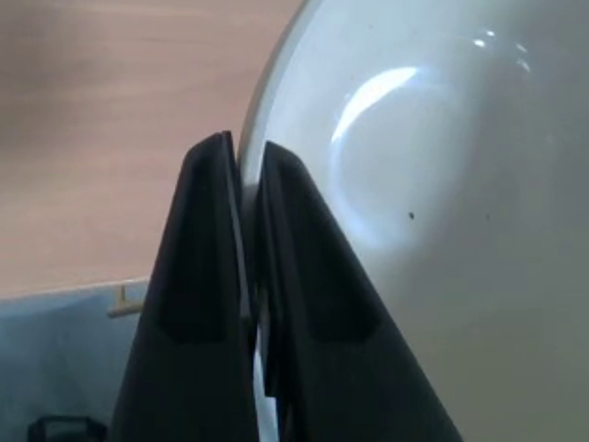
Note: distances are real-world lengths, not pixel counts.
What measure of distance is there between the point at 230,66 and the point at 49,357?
0.800 m

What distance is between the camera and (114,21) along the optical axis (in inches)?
10.47

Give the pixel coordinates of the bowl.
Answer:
(535, 181)

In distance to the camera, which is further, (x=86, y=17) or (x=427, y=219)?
(x=86, y=17)

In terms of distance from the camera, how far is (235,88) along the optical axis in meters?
0.300

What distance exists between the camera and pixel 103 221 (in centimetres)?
25.9

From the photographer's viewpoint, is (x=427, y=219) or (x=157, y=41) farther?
(x=157, y=41)

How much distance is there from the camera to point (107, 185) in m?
0.261

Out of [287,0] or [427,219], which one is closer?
[427,219]

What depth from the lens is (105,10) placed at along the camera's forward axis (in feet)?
0.867

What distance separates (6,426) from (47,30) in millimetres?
838

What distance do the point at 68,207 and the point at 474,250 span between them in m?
0.164

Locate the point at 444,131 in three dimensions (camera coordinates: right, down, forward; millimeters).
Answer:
(39, -24, 171)

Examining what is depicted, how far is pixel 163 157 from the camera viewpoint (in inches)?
10.92

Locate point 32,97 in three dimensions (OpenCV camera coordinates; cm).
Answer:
(-11.0, -5.2, 24.0)

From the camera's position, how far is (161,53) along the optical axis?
278 mm

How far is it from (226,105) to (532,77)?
0.162 meters

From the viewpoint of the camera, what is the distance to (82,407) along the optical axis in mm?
967
